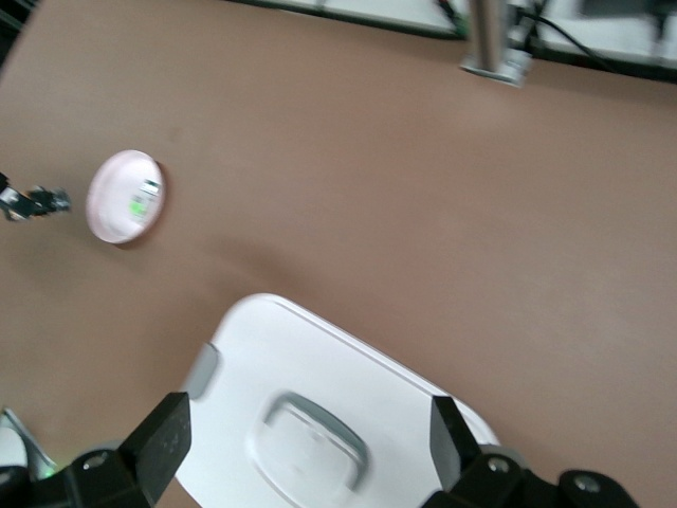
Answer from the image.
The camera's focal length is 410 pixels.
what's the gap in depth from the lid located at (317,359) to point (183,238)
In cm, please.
Around 31.4 cm.
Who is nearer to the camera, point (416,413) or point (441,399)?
Point (441,399).
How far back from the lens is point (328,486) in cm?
Around 39.1 cm.
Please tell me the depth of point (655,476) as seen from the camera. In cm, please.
Around 41.9 cm.
